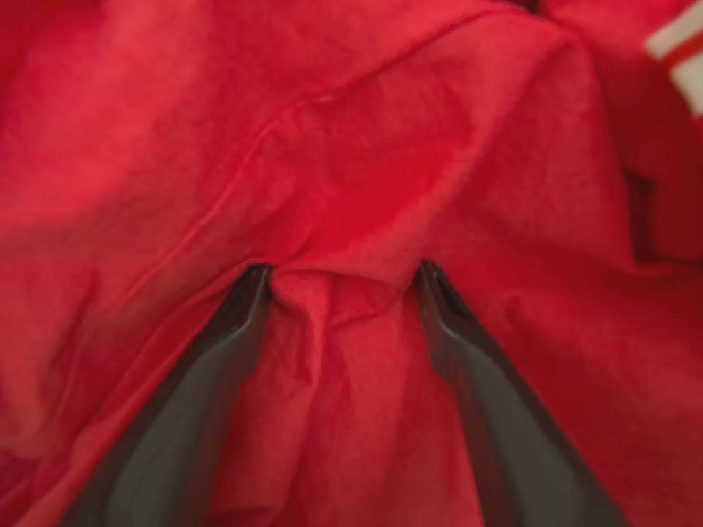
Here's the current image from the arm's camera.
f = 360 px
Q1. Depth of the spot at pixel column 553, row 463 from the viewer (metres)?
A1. 0.057 m

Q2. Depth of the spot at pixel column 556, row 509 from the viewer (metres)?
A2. 0.053 m

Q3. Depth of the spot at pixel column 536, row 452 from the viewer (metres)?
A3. 0.059 m

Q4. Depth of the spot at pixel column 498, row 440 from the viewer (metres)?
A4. 0.063 m

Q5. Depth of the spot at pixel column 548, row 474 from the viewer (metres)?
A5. 0.056 m

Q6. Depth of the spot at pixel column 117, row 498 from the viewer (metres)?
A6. 0.050 m

